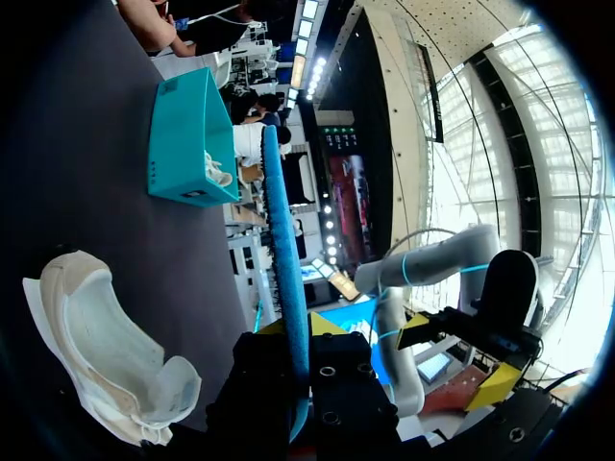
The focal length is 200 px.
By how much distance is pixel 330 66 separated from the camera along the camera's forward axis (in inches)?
189.69

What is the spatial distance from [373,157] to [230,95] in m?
5.665

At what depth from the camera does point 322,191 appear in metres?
6.610

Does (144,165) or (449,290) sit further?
(449,290)

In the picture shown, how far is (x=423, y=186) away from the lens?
5.388 m

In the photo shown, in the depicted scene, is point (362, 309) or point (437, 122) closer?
point (362, 309)

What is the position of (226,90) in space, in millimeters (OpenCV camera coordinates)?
(-728, -1336, 1427)

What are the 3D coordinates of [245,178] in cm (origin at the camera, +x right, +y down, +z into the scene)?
(-63.3, -60.7, 203.9)

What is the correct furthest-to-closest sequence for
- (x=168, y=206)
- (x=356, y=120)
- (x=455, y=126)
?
(x=356, y=120) → (x=455, y=126) → (x=168, y=206)

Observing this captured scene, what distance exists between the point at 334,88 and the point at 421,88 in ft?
9.701

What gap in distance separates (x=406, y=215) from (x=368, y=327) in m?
4.987

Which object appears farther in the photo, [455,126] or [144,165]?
[455,126]

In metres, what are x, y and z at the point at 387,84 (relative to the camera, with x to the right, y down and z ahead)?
(2.443, -4.450, 4.433)

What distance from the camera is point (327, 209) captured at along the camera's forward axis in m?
6.653

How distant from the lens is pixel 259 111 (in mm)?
1814

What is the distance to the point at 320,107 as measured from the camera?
19.794ft

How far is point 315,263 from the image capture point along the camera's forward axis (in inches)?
268.96

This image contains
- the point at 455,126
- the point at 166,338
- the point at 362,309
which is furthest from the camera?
the point at 455,126

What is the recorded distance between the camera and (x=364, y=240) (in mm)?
6638

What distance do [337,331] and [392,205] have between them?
636.3cm

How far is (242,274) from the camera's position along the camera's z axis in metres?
3.907

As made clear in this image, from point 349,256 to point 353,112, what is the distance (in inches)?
199.09

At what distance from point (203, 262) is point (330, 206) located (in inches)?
244.59
